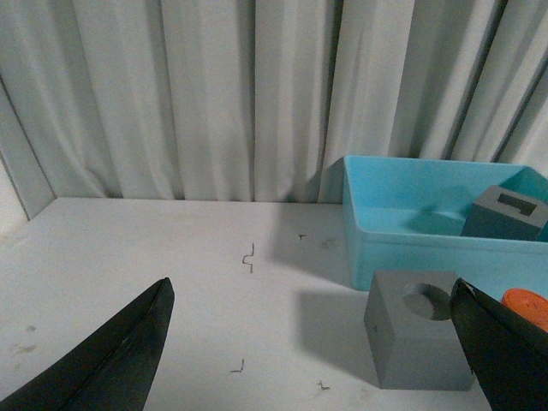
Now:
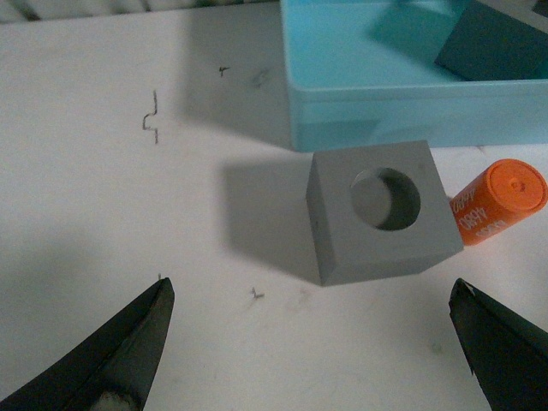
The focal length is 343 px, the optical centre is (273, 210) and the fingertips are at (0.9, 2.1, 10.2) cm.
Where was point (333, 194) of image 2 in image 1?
[390, 293]
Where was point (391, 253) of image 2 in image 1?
[436, 334]
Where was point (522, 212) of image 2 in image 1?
[539, 322]
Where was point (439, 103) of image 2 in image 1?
[464, 253]
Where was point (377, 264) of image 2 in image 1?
[426, 339]
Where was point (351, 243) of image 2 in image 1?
[405, 323]
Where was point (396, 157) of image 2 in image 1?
[434, 278]
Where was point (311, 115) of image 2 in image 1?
[369, 253]
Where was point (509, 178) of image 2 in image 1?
[522, 301]
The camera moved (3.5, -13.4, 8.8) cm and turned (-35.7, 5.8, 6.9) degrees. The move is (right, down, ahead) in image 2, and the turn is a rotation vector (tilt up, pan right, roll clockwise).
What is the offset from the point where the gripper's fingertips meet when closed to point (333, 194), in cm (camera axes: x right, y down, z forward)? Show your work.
Same point in image 1: (390, 293)
Lens distortion: small
Without the rotation = (390, 293) rotated by (35.7, -5.8, -6.9) degrees = (353, 58)
Shift in y = 58 − 194 = -136 px
Pixels from centre = 58 − 210 = -152 px
Depth = (focal length × move down − pixels from centre × move ahead) / shift = (343 × (-13.4) − (-152) × 8.8) / (-136) = (-4596.2 − (-1337.6)) / (-136) = -3258.6 / (-136) = 24.0 cm
Right of the camera = (x − centre x) × depth / focal length = (333 − 273) × 24.0 / 343 = 4.2 cm
Down from the camera = (y − centre y) × depth / focal length = (194 − 210) × 24.0 / 343 = -1.1 cm
Offset = (right, down, depth) − fingertips = (4.2, -1.1, 24.0) − (0.9, 2.1, 10.2) = (3.3, -3.2, 13.8) cm
If I closed now, would that point be between the fingertips? no
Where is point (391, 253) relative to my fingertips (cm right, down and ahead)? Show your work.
Same point in image 1: (436, 334)
Lens distortion: small
Without the rotation = (436, 334) rotated by (35.7, -5.8, -6.9) degrees = (394, 95)
Shift in y = 95 − 253 = -158 px
Pixels from centre = 95 − 210 = -115 px
Depth = (focal length × move down − pixels from centre × move ahead) / shift = (343 × (-13.4) − (-115) × 8.8) / (-158) = (-4596.2 − (-1012)) / (-158) = -3584.2 / (-158) = 22.7 cm
Right of the camera = (x − centre x) × depth / focal length = (391 − 273) × 22.7 / 343 = 7.8 cm
Down from the camera = (y − centre y) × depth / focal length = (253 − 210) × 22.7 / 343 = 2.8 cm
Offset = (right, down, depth) − fingertips = (7.8, 2.8, 22.7) − (0.9, 2.1, 10.2) = (6.9, 0.7, 12.5) cm
If I closed now, would that point be between the fingertips? no
